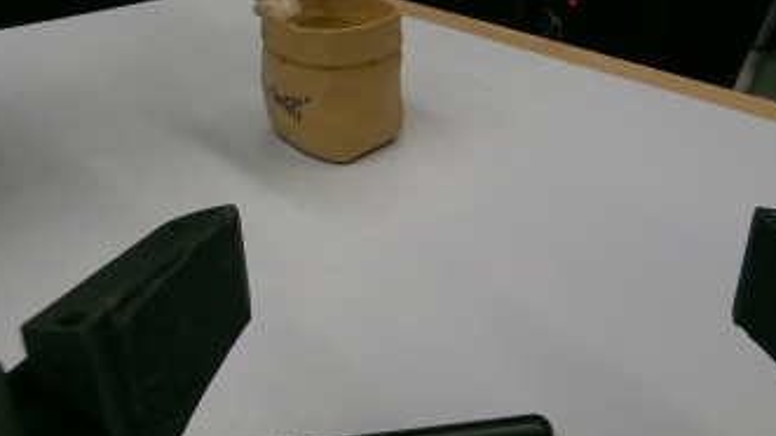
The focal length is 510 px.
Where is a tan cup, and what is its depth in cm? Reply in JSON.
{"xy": [334, 48], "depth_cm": 24.8}
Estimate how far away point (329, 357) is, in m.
0.184
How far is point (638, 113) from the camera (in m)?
0.355
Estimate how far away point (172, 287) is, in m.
0.067
